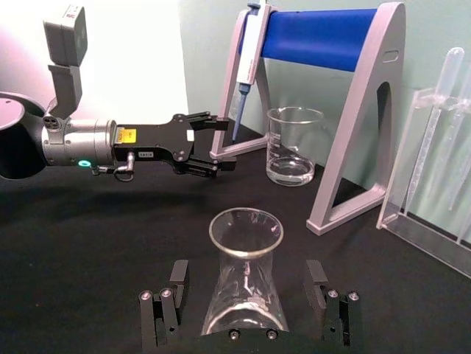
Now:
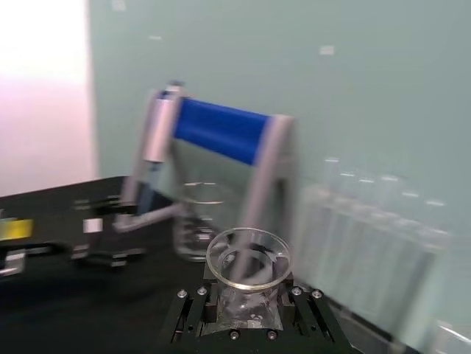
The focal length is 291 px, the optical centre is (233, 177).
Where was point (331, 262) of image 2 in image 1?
[441, 184]
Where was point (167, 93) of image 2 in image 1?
[257, 7]
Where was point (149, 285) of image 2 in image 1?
[241, 201]
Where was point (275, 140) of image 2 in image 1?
[381, 33]
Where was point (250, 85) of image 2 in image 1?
out of view
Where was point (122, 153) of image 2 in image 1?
[210, 93]
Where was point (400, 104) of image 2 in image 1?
out of view
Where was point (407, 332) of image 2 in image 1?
out of view
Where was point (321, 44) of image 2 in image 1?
out of view
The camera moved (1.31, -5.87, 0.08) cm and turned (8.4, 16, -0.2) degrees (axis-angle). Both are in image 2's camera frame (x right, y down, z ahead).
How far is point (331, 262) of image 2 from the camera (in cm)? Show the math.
Match in image 1: (441, 184)
Lens distortion: small
Corrected for the turn = (441, 184) rotated by (-8.4, -16, 0.2) degrees = (338, 224)
Parallax in y = 224 - 262 = -38 px
Pixels from centre = 224 - 177 = 47 px
Depth = (focal length × move down - pixels from centre × move ahead) / parallax = (291 × (-5.87) - 47 × 0.08) / (-38) = (-1708.17 - 3.76) / (-38) = -1711.93 / (-38) = 45.1 cm
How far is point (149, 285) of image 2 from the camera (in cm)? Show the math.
Match in image 1: (241, 201)
Lens distortion: small
Corrected for the turn = (241, 201) rotated by (-8.4, -16, 0.2) degrees = (157, 246)
Parallax in y = 246 - 285 = -39 px
Pixels from centre = 246 - 177 = 69 px
Depth = (focal length × move down - pixels from centre × move ahead) / parallax = (291 × (-5.87) - 69 × 0.08) / (-39) = (-1708.17 - 5.52) / (-39) = -1713.69 / (-39) = 43.9 cm
